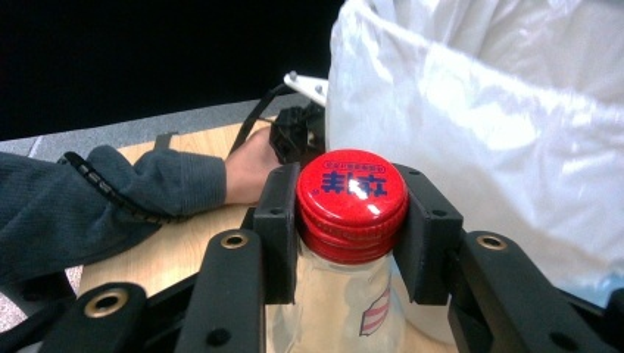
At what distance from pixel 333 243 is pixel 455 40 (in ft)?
0.84

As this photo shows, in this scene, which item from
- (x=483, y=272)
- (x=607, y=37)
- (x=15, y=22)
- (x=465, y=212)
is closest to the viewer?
(x=483, y=272)

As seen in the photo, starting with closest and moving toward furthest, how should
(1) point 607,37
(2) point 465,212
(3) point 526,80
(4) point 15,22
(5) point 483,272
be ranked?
(5) point 483,272, (2) point 465,212, (1) point 607,37, (3) point 526,80, (4) point 15,22

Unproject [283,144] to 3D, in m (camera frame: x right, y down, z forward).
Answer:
(-0.029, -0.032, 0.332)

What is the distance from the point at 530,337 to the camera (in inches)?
1.89

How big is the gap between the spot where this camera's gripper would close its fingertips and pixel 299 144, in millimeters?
220

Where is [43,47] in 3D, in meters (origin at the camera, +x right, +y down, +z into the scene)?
(-0.841, -0.403, 0.997)

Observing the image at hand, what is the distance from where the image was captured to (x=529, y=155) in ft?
0.39

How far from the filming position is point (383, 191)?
8.6cm

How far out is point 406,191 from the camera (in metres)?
0.09

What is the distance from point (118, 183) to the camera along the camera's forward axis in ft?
1.02

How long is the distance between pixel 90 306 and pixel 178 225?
343 millimetres

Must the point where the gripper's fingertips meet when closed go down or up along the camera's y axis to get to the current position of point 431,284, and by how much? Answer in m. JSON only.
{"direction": "down", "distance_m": 0.021}

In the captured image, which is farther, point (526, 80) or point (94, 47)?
point (94, 47)

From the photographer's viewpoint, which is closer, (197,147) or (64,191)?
(64,191)

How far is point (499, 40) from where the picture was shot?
276 millimetres

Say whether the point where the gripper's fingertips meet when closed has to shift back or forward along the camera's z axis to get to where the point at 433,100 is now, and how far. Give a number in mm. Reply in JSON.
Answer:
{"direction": "forward", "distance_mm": 29}

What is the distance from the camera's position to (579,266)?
12.5 centimetres

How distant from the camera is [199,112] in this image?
1.32m

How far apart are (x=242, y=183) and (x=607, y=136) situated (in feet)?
1.03

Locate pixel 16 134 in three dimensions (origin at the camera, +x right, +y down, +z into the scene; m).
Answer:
(-1.075, -0.152, 1.159)

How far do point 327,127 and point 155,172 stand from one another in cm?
19.9

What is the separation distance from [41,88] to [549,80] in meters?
1.40

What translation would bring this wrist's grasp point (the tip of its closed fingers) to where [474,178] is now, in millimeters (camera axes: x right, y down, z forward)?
(59, -5, 20)

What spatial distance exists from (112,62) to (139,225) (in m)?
1.00

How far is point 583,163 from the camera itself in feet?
0.36

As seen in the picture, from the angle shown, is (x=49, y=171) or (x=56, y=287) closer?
(x=49, y=171)
